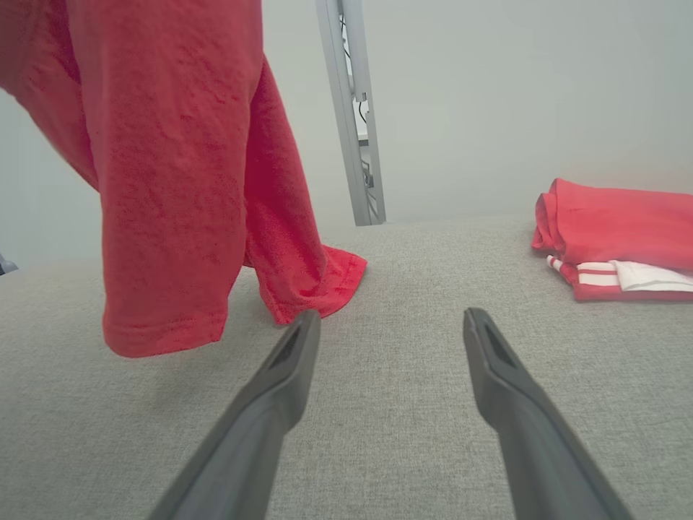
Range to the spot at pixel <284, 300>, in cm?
27.0
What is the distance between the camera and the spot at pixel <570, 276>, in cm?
26.8
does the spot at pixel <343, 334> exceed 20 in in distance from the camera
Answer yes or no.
no
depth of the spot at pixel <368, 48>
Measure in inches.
25.9
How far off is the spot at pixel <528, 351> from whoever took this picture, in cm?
21.6
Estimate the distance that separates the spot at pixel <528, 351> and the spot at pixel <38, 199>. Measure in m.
1.092
